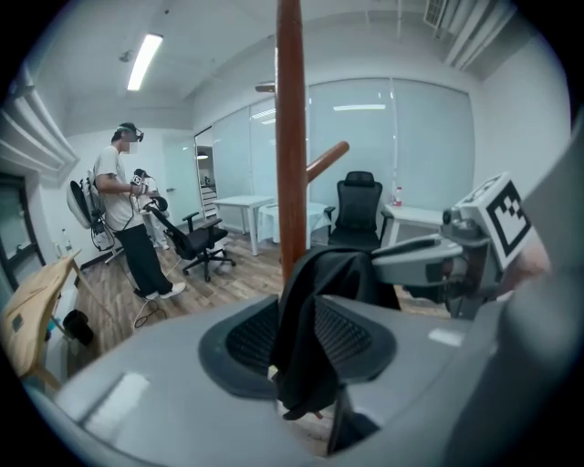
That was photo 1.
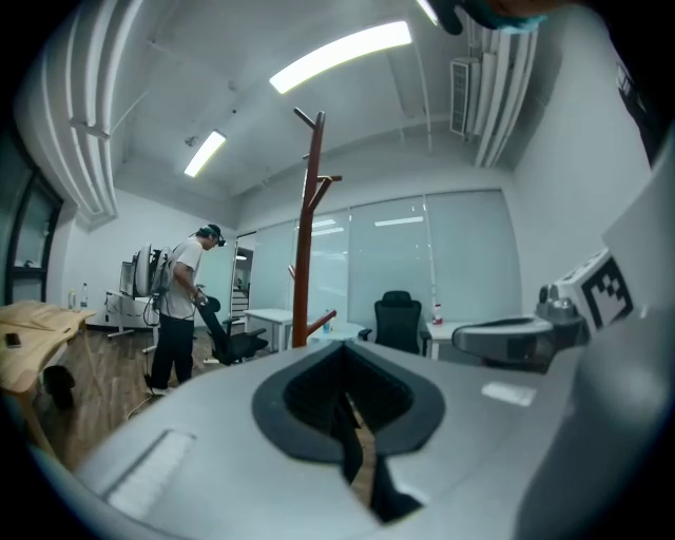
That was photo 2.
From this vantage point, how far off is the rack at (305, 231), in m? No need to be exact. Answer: Roughly 0.4 m.
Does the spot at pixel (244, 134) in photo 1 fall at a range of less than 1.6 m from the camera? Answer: No.
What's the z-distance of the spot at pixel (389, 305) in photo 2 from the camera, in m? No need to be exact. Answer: Roughly 1.7 m.
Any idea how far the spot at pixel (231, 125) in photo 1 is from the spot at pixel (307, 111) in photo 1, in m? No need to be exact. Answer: Roughly 1.6 m.
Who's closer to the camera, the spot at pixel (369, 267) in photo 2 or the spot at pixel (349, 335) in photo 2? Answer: The spot at pixel (349, 335) in photo 2.
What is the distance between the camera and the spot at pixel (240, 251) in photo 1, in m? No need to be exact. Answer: Roughly 2.1 m.
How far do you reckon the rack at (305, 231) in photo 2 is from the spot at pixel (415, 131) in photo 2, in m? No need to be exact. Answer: Roughly 3.0 m.
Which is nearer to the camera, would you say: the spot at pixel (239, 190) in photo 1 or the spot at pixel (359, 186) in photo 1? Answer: The spot at pixel (359, 186) in photo 1.
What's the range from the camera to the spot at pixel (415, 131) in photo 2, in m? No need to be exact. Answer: Roughly 2.0 m.
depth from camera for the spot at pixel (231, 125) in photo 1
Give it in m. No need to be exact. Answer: Roughly 2.2 m.
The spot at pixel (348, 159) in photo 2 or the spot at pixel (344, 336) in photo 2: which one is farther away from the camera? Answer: The spot at pixel (348, 159) in photo 2.
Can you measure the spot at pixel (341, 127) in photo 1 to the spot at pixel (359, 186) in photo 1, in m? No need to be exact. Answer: Roughly 0.8 m.
